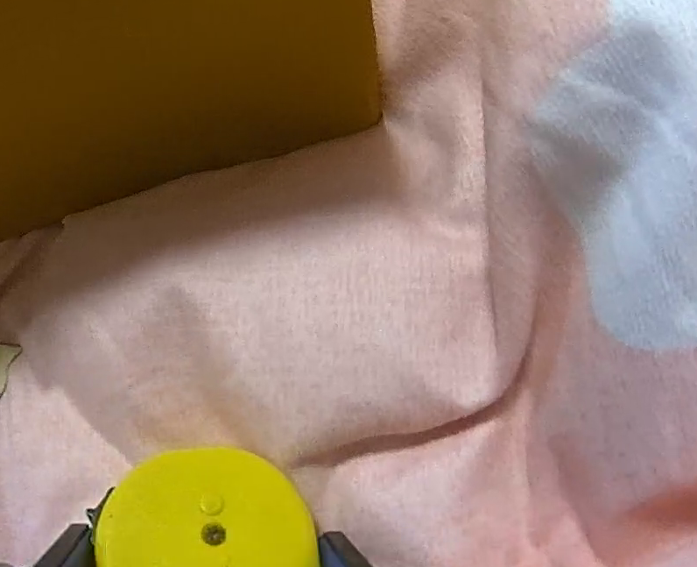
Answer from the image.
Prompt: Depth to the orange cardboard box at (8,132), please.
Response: 0.154 metres

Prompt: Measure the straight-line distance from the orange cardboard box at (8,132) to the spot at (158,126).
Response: 0.041 metres

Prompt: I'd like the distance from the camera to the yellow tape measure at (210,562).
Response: 0.119 metres

